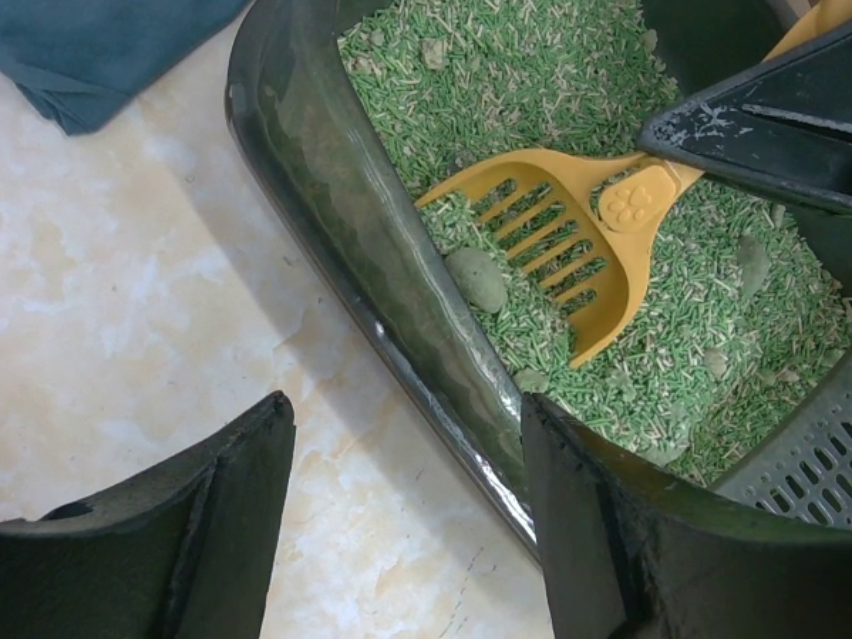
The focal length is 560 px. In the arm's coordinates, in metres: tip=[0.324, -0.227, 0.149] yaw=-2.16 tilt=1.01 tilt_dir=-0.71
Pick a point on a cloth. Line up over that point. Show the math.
Cloth: at (78, 51)
Going straight down, the gripper lands at: (363, 409)
Error right in the picture ≈ -0.129 m
Error up in the picture ≈ 0.155 m
Picture right, in the arm's axes = (cos(yaw), sin(yaw)) = (cos(-2.16), sin(-2.16)) = (-0.556, -0.831)
Picture up, in the arm's axes = (-sin(yaw), cos(yaw)) = (0.831, -0.556)
Move = error right × picture right + error up × picture up = -0.129 × (-0.556, -0.831) + 0.155 × (0.831, -0.556) = (0.201, 0.021) m
Goal = tip + move = (0.324, -0.227) + (0.201, 0.021) = (0.525, -0.206) m
Length of the move = √(0.201² + 0.021²) = 0.202 m
Lined up already (within 0.02 m)? 0.202 ≥ 0.02, so no
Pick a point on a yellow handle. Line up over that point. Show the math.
Yellow handle: at (645, 194)
Going straight down, the gripper lands at: (363, 409)
Error right in the picture ≈ 0.098 m
Error up in the picture ≈ 0.080 m
Picture right, in the arm's axes = (cos(yaw), sin(yaw)) = (cos(-2.16), sin(-2.16)) = (-0.556, -0.831)
Picture up, in the arm's axes = (-sin(yaw), cos(yaw)) = (0.831, -0.556)
Move = error right × picture right + error up × picture up = 0.098 × (-0.556, -0.831) + 0.080 × (0.831, -0.556) = (0.012, -0.126) m
Goal = tip + move = (0.324, -0.227) + (0.012, -0.126) = (0.336, -0.353) m
Length of the move = √(0.012² + (-0.126)²) = 0.127 m
Lined up already (within 0.02 m)? 0.127 ≥ 0.02, so no
